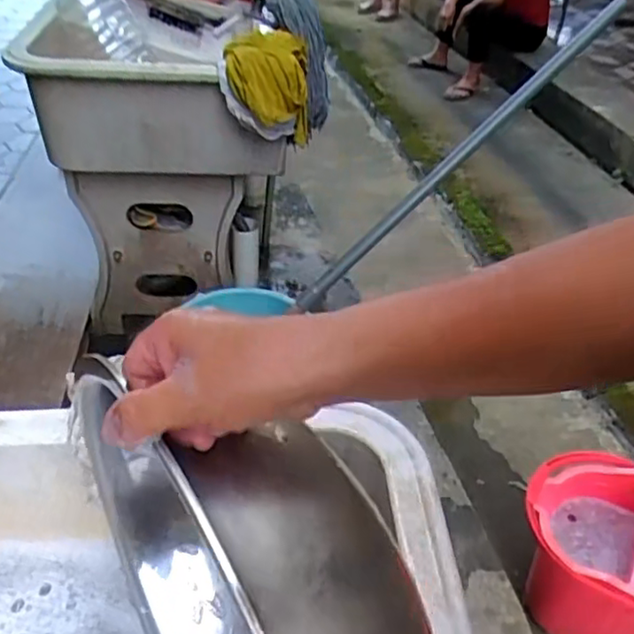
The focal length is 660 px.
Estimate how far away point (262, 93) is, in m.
1.22
